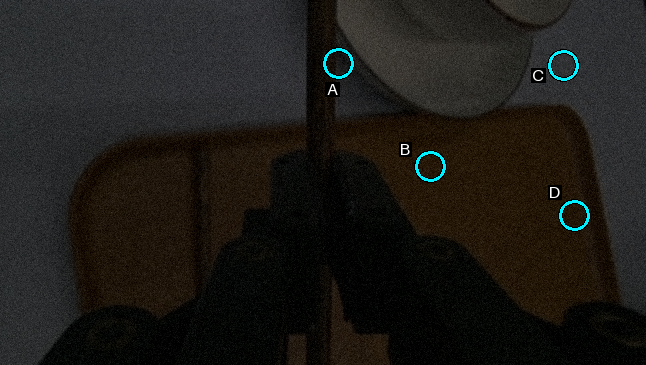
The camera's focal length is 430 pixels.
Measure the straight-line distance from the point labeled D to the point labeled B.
16 centimetres
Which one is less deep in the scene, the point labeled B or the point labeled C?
the point labeled B
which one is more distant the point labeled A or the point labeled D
the point labeled D
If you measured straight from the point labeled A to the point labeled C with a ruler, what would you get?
24 centimetres
